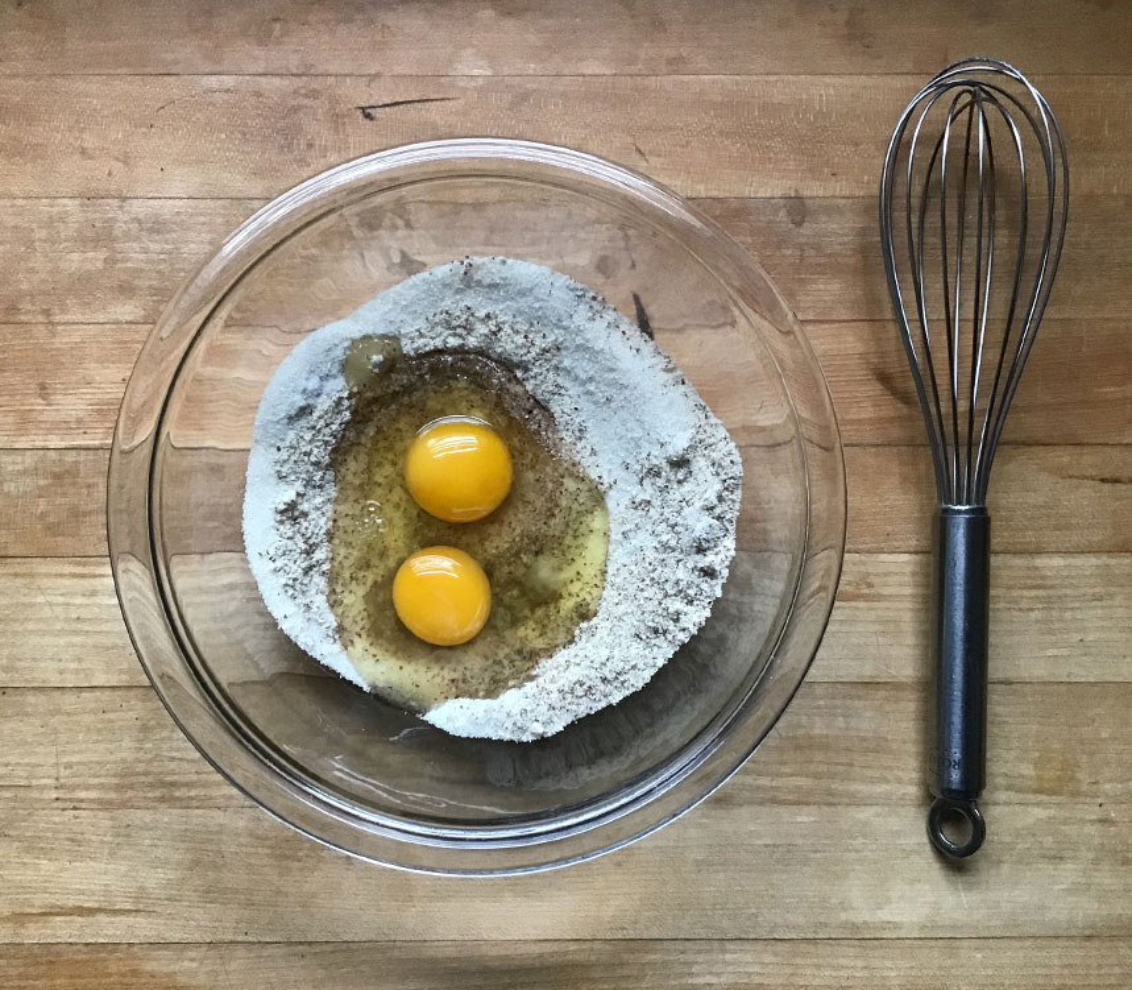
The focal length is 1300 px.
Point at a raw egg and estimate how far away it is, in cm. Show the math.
Location: (459, 469)
Opposite edges: (414, 439), (502, 500)
Apparent size = √((502 - 414)² + (500 - 439)²) = 107 px
True size ≈ 3.8 cm
Distance from the camera = focal length · true size / apparent size = 1300 · 3.8 / 107 = 46.2 cm
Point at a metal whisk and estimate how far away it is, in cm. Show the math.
Location: (966, 355)
Opposite edges: (953, 856), (979, 58)
Apparent size = √((979 - 953)² + (856 - 58)²) = 798 px
True size ≈ 28.1 cm
Distance from the camera = focal length · true size / apparent size = 1300 · 28.1 / 798 = 45.8 cm
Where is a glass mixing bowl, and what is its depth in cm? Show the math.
Location: (356, 730)
Opposite edges: (314, 836), (630, 177)
Apparent size = √((630 - 314)² + (836 - 177)²) = 731 px
True size ≈ 25.1 cm
Distance from the camera = focal length · true size / apparent size = 1300 · 25.1 / 731 = 44.6 cm
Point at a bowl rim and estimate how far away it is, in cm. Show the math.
Location: (244, 749)
Opposite edges: (197, 269), (703, 796)
Apparent size = √((703 - 197)² + (796 - 269)²) = 731 px
True size ≈ 24.4 cm
Distance from the camera = focal length · true size / apparent size = 1300 · 24.4 / 731 = 43.4 cm
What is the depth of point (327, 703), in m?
0.455
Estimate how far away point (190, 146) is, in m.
0.451
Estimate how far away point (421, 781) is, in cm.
45.2
